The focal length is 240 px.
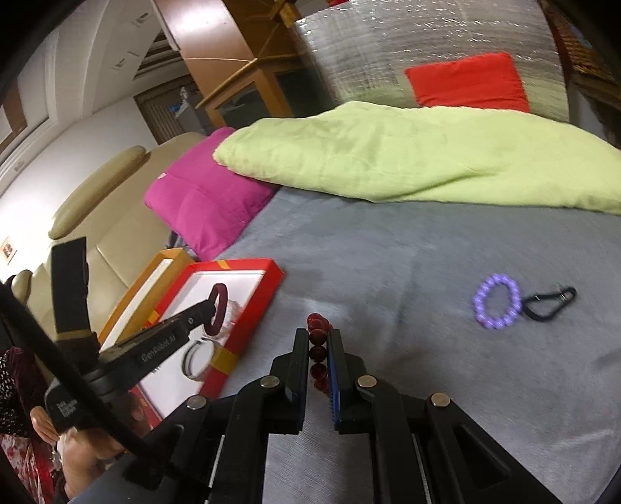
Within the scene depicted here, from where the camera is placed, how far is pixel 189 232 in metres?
0.48

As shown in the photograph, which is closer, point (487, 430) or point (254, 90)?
point (487, 430)

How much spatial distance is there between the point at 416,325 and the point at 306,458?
0.15 meters

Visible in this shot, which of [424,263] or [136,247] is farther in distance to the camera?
[136,247]

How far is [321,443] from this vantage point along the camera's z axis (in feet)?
0.52

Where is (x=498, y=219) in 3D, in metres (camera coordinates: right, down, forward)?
(0.243, -0.071, 0.242)

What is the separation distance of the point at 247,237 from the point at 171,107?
4737mm

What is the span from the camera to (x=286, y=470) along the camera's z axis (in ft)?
0.48

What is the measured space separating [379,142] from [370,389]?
408 mm

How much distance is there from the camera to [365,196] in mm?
377

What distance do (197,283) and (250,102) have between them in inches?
31.54

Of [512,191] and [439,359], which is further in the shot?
[512,191]

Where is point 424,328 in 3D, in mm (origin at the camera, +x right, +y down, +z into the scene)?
(100, 51, 197)

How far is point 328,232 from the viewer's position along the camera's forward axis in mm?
371

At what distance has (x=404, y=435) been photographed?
4.8cm

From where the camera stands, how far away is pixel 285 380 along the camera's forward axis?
8.0cm

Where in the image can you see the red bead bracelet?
(317, 341)

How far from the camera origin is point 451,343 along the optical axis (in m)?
0.17
